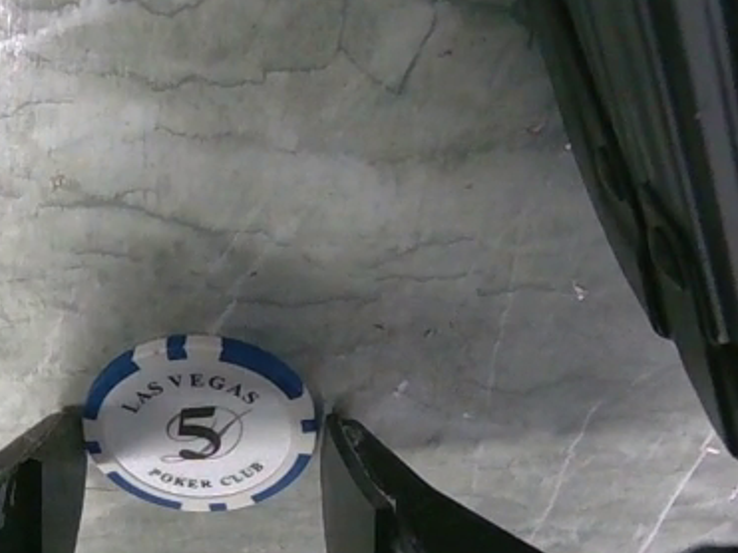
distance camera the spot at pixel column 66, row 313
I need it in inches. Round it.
5 in
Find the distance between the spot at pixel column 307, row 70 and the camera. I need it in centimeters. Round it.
11 cm
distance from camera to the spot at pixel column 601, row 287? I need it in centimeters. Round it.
14 cm
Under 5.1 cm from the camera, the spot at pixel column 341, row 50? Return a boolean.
false
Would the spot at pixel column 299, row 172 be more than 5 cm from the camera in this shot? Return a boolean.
true
